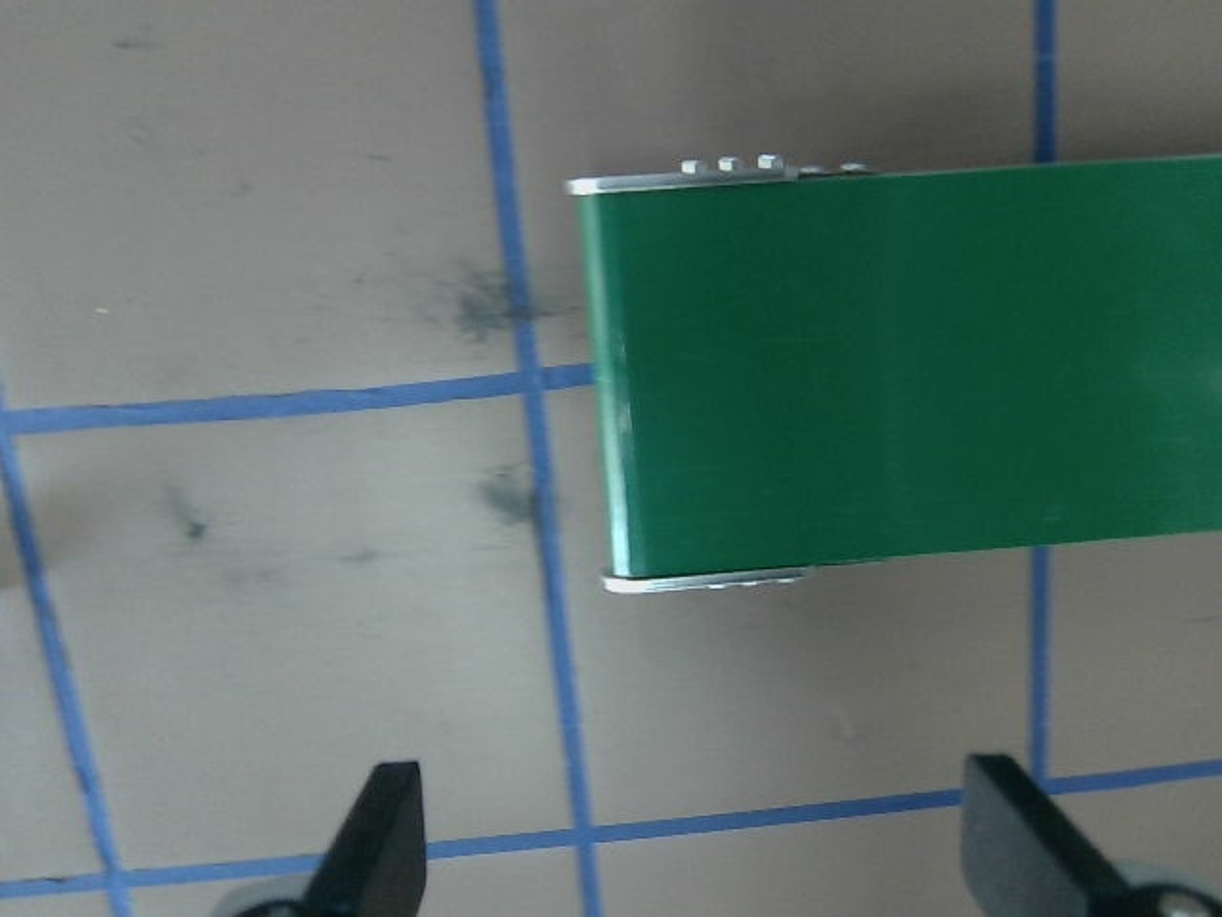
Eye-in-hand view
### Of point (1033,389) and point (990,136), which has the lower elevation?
point (990,136)

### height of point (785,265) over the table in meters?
0.067 m

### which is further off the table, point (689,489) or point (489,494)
point (689,489)

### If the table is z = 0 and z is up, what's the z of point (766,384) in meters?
0.067 m

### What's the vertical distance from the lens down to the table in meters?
0.405 m

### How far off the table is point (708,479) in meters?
0.068 m

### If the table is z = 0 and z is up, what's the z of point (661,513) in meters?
0.069 m

